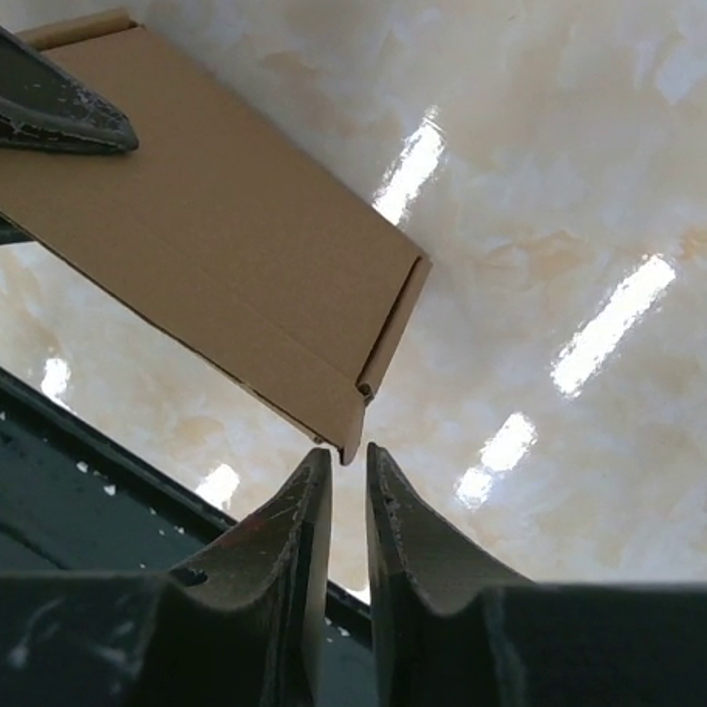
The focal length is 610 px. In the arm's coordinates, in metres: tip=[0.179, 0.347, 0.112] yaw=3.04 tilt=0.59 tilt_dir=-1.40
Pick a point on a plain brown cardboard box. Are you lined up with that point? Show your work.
Plain brown cardboard box: pixel (217, 231)
Where the gripper would land: (357, 437)
Gap right in the image ≈ -0.040 m
Gap up in the image ≈ 0.051 m
Image right, in the arm's axes = (cos(yaw), sin(yaw)) = (cos(3.04), sin(3.04)) = (-0.995, 0.101)
Image up, in the arm's axes = (-sin(yaw), cos(yaw)) = (-0.101, -0.995)
Move = gap right × image right + gap up × image up = -0.040 × (-0.995, 0.101) + 0.051 × (-0.101, -0.995) = (0.035, -0.055) m
New position = tip + move = (0.179, 0.347) + (0.035, -0.055) = (0.214, 0.292) m
Distance to move = √(0.035² + (-0.055)²) = 0.065 m
Lined up (within 0.02 m)? 0.065 ≥ 0.02, so no
